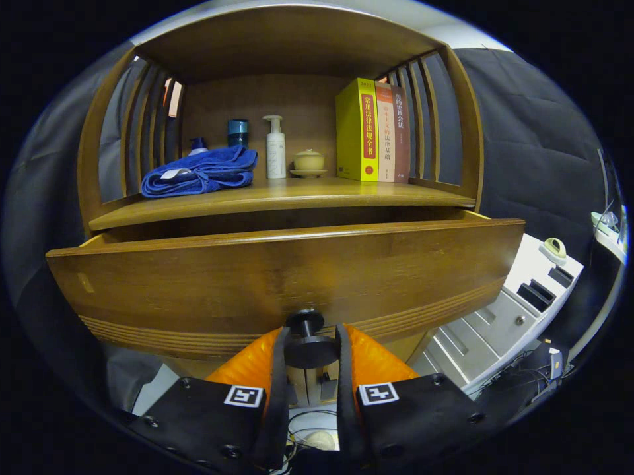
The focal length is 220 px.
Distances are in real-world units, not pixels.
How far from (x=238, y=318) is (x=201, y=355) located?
0.230 feet

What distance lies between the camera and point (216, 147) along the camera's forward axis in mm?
506

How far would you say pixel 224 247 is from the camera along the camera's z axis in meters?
0.119

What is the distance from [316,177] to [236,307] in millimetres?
458

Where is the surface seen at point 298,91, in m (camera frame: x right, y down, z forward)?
(-0.051, -0.489, 0.488)

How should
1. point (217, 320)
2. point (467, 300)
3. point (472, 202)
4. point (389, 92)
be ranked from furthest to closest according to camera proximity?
1. point (389, 92)
2. point (472, 202)
3. point (467, 300)
4. point (217, 320)

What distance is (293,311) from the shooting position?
146mm

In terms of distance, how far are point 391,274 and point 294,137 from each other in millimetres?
540

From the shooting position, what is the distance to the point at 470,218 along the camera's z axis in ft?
0.888

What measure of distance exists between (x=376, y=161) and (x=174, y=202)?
0.396 meters

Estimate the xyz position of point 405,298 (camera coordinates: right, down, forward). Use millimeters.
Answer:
(75, 59, 167)

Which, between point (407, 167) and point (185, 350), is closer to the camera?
point (185, 350)

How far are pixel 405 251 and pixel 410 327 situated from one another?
0.316 feet

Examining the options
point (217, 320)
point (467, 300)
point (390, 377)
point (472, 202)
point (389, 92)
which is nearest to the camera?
point (390, 377)

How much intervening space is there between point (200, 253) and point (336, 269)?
0.087m

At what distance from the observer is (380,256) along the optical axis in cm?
14.4

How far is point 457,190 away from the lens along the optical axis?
0.312 m

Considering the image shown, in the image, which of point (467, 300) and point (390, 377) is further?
point (467, 300)

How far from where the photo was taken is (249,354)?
3.84 inches

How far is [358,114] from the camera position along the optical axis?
398 mm

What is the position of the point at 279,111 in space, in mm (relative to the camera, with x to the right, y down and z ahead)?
(-104, -410, 505)

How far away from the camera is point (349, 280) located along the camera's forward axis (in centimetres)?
14.6

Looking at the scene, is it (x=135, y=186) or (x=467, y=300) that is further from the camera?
(x=135, y=186)
